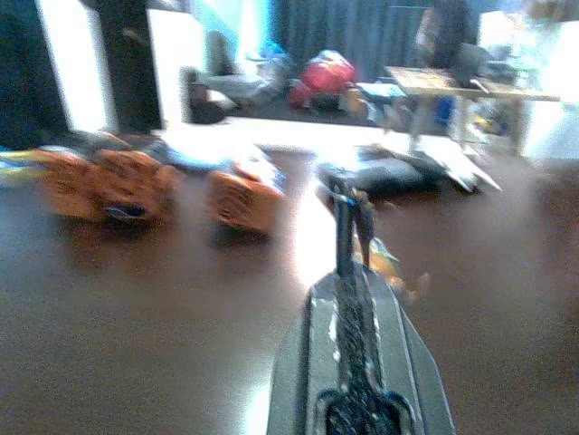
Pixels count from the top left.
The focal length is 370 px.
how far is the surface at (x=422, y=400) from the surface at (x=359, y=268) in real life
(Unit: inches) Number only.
1.6
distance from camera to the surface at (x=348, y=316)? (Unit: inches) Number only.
3.3
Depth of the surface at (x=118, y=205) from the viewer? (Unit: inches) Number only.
15.7
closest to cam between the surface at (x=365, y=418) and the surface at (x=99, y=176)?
surface at (x=365, y=418)
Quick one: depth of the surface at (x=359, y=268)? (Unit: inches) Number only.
4.1
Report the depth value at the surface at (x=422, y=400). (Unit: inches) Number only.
2.6
